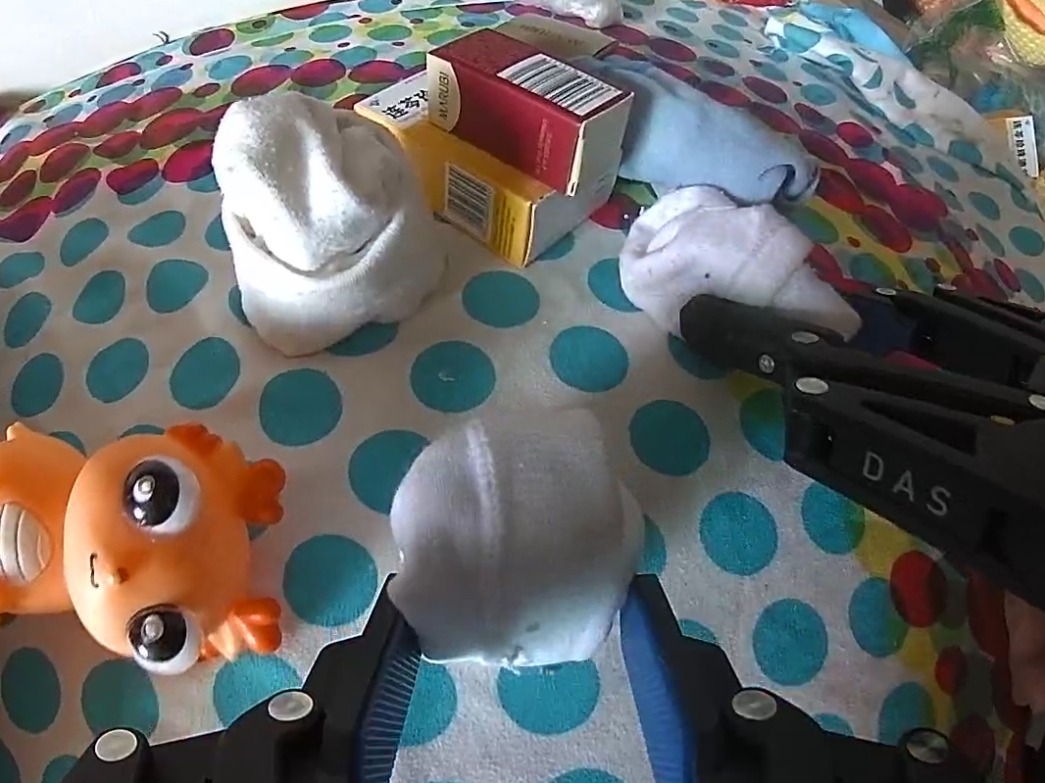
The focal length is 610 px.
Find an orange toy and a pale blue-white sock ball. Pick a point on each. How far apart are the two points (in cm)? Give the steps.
Orange toy: pixel (124, 538), depth ≈ 9.8 cm
Pale blue-white sock ball: pixel (517, 538), depth ≈ 9.5 cm
Gap in the image plane ≈ 7.6 cm
Depth gap = 9.8 − 9.5 = 0.3 cm
Straight-line distance = √(gap in the image plane² + depth gap²) = √(7.6² + 0.3²) = 7.6 cm
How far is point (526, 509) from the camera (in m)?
0.095
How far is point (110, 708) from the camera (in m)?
0.117
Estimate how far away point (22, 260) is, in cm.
17.7
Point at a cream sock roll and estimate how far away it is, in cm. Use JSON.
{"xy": [319, 231], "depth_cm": 12.0}
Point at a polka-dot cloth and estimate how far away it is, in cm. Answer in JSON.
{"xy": [527, 382], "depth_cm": 17.5}
